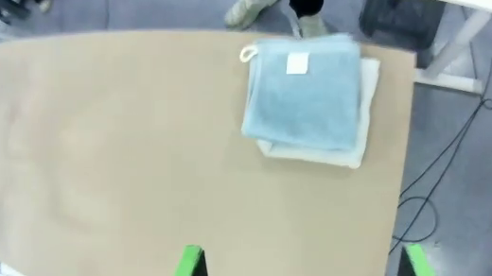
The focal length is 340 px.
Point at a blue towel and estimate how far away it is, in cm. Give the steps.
Location: (308, 111)
Edges: (249, 85), (358, 94)
Apparent span = √((358 − 249)² + (94 − 85)²) = 109 px
Actual span ≈ 17.4 cm
Depth = focal length × actual span ÷ apparent span = 340 × 17.4 ÷ 109 = 54.3 cm
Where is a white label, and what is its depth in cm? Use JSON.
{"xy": [298, 60], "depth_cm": 52.2}
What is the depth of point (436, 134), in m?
1.380
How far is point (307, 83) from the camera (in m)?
0.511
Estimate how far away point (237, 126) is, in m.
0.570
